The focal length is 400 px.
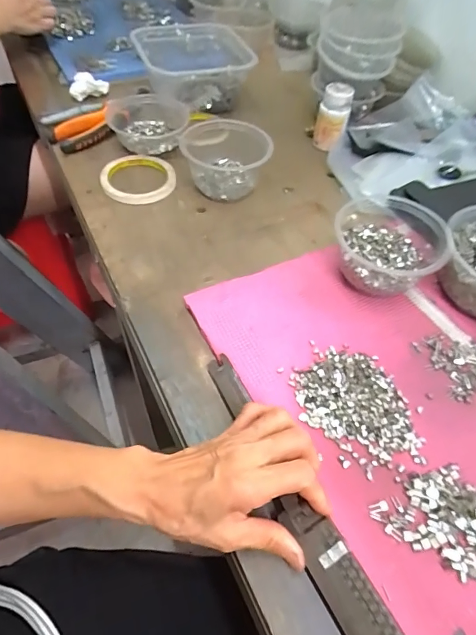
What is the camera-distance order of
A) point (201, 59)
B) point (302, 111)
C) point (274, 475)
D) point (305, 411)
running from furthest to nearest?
point (201, 59), point (302, 111), point (305, 411), point (274, 475)

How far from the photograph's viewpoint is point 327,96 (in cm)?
56.9

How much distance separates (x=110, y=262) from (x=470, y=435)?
39.9 centimetres

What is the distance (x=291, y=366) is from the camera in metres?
0.378

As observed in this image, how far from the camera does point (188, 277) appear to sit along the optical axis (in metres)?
0.453

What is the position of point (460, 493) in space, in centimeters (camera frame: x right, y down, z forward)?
(17.3, 13.6, 31.4)

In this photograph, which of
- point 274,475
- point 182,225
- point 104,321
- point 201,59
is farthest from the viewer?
point 104,321

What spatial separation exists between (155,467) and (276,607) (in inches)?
4.97

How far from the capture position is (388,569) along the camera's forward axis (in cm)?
28.6

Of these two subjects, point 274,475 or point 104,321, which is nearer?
point 274,475

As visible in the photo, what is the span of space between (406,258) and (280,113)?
0.380 metres

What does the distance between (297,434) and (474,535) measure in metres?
0.152

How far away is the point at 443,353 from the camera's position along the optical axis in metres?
0.395

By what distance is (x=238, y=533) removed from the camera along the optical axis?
0.278m

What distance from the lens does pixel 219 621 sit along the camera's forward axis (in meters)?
0.467

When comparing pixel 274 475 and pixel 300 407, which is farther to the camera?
pixel 300 407

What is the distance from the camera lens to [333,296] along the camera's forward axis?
43.0 centimetres

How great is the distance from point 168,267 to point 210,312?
0.090 m

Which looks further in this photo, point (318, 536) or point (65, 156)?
point (65, 156)

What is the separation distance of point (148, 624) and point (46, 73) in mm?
835

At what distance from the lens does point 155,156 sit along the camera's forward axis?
56.9cm

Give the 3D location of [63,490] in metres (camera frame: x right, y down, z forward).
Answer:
(-0.122, 0.121, 0.282)

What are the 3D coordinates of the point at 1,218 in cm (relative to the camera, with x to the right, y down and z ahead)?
(-49.4, -20.7, 84.6)
